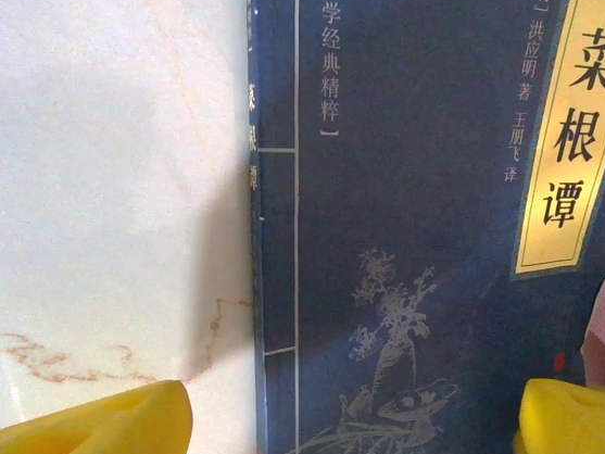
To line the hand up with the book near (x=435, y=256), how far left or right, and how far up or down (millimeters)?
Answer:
right: 23 mm; up: 17 mm
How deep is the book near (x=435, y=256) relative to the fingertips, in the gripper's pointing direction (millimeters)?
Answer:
38 mm
